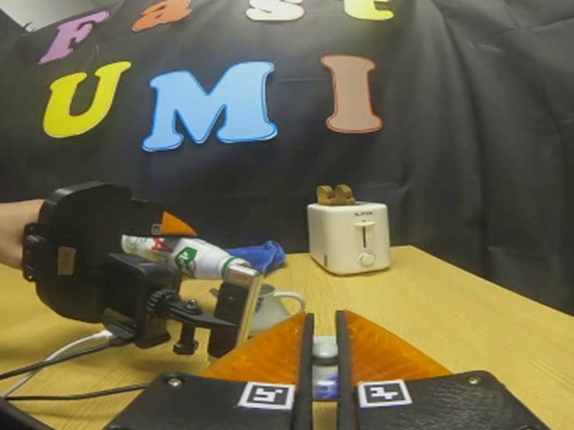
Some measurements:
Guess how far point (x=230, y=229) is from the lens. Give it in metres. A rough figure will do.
about 0.81 metres

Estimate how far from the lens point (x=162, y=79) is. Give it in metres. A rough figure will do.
about 0.79 metres

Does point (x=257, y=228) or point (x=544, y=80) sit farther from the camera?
point (x=257, y=228)

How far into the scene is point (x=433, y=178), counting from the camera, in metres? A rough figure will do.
about 0.75 metres

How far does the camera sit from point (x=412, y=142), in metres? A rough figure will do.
about 0.77 metres

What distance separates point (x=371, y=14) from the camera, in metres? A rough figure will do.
about 0.79 metres

